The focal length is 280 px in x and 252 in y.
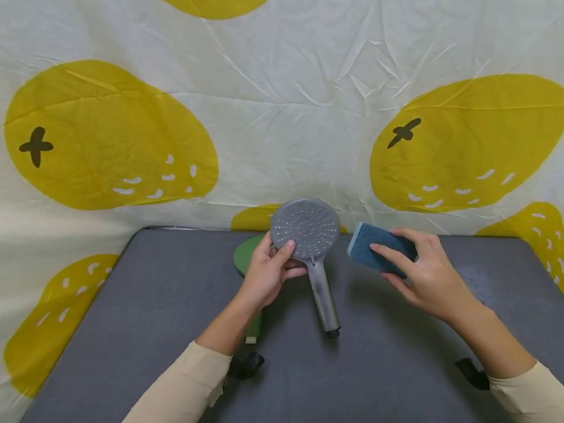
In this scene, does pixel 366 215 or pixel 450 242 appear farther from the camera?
pixel 450 242

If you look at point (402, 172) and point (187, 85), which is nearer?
point (187, 85)

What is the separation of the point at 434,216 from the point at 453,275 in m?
0.29

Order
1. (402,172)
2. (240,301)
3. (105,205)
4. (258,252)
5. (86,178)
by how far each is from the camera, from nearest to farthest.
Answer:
(240,301) → (258,252) → (402,172) → (86,178) → (105,205)

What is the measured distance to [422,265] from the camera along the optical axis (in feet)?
1.17

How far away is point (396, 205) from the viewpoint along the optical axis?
1.877ft

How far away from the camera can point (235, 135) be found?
1.584ft

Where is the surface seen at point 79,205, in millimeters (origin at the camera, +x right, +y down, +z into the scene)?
(-385, -12, 572)

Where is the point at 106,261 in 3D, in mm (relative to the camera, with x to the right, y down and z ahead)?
(-390, 125, 664)

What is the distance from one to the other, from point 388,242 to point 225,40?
1.248 ft

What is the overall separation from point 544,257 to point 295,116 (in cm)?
66.8

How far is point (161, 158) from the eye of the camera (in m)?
0.58

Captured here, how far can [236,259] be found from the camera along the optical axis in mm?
632

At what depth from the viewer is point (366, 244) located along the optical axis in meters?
0.41

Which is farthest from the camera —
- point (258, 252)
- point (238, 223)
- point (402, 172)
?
point (238, 223)

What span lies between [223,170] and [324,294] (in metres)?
0.33

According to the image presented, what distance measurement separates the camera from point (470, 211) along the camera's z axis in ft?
1.87

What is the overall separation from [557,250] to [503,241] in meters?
0.14

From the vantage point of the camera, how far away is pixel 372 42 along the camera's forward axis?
334mm

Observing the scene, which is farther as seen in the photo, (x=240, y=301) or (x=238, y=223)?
(x=238, y=223)

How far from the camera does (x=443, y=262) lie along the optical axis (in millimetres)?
362

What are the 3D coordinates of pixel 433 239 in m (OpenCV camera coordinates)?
(0.217, 0.044, 0.375)

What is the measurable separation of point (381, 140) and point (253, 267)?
1.006 ft
